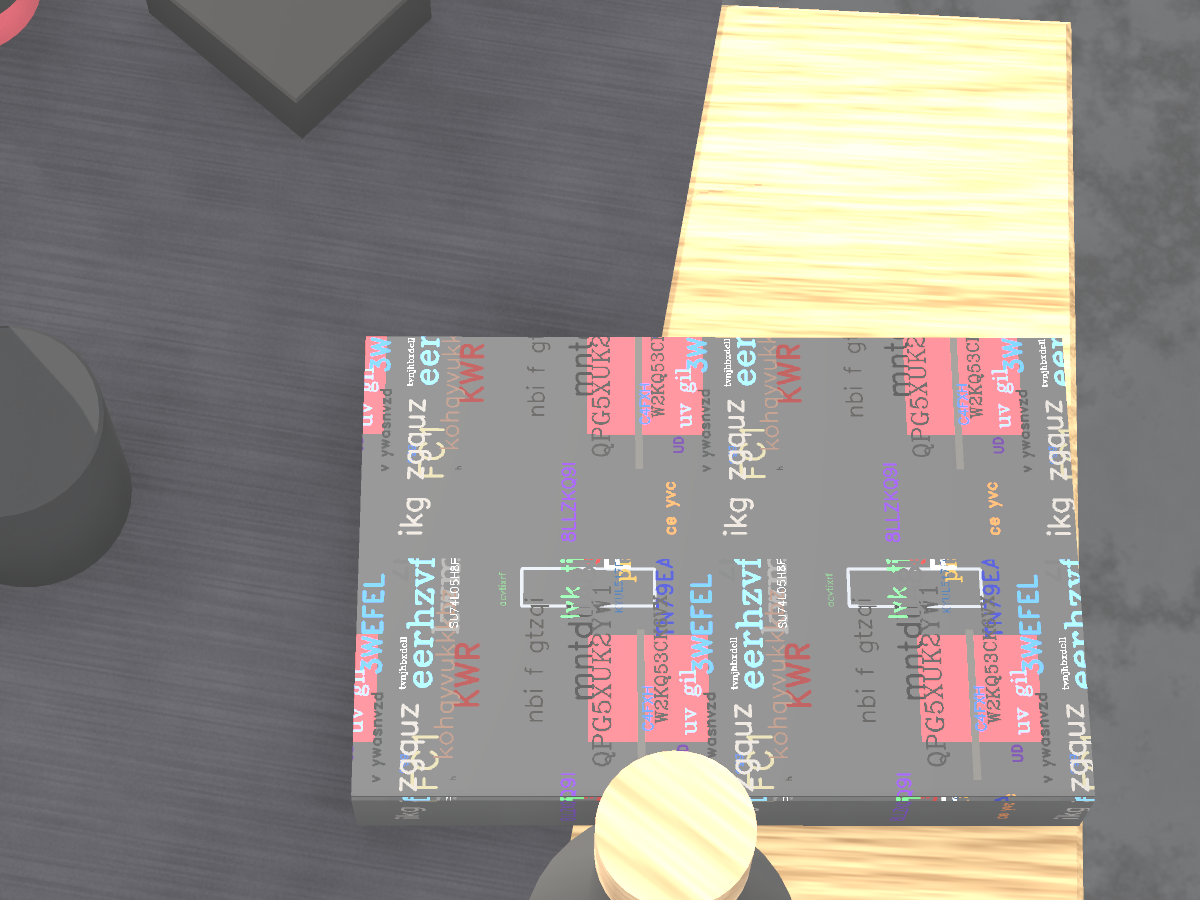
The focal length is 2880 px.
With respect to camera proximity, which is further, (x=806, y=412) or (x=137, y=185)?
(x=137, y=185)

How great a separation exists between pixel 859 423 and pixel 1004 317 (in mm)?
69

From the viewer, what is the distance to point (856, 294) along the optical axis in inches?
32.76

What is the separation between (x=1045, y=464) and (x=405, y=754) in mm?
191

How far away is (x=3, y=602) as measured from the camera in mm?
792

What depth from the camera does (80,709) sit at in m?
0.780

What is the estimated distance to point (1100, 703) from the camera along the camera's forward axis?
5.076 ft

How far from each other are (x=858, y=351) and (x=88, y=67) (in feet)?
0.814

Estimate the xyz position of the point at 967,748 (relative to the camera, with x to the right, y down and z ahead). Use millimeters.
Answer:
(96, 78, 752)

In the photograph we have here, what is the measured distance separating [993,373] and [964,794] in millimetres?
121

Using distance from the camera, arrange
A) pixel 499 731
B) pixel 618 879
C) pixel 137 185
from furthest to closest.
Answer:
pixel 137 185, pixel 499 731, pixel 618 879

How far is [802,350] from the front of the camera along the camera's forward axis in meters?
0.796

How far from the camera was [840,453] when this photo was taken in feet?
2.572

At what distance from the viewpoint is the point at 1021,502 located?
779mm

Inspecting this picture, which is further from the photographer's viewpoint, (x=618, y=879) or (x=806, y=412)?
(x=806, y=412)

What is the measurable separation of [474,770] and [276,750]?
2.42 inches

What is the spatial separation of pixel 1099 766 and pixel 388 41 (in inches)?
31.94

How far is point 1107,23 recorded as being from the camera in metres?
1.712

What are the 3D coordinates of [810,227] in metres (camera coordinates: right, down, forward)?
(0.062, -0.065, 0.840)

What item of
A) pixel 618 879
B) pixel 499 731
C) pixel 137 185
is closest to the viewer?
pixel 618 879

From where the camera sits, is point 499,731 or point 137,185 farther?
point 137,185

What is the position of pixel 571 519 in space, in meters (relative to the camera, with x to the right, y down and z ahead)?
(-0.008, 0.019, 0.776)

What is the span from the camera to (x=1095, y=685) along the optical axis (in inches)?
61.07
